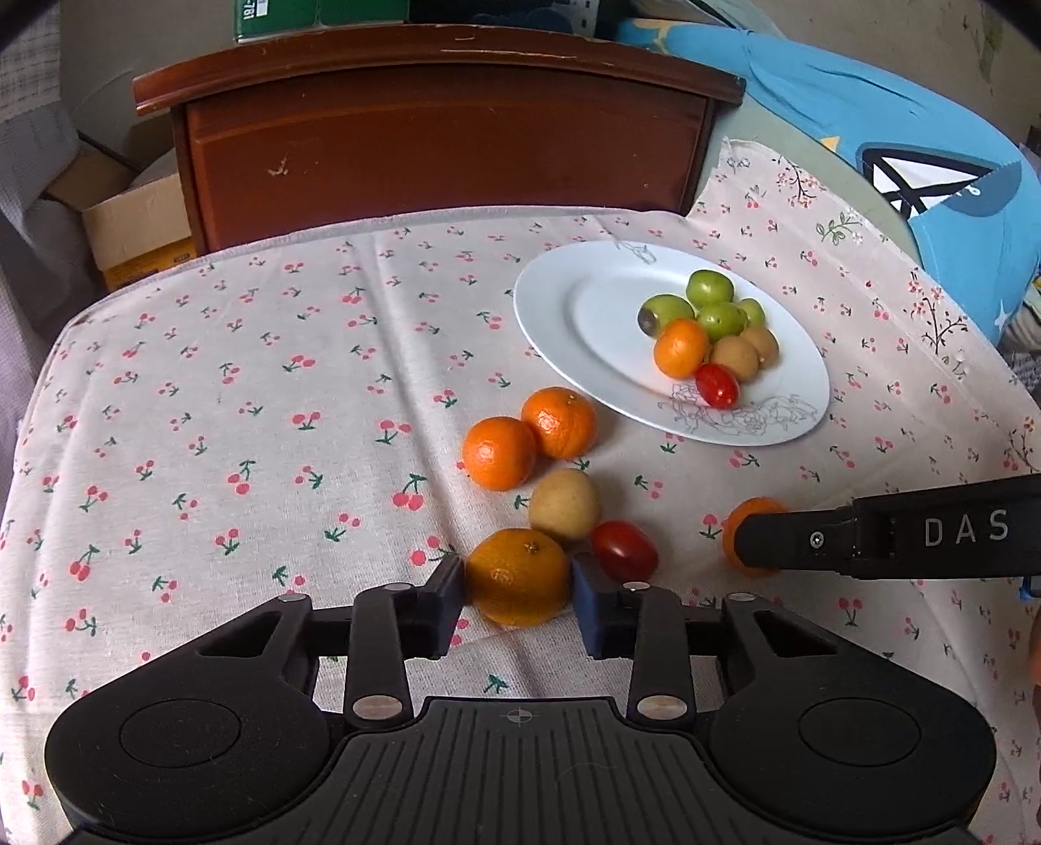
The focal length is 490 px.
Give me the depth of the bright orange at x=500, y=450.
about 18.2 cm
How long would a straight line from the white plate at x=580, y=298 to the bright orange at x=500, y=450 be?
about 15.4 cm
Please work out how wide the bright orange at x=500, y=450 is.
about 2.9 cm
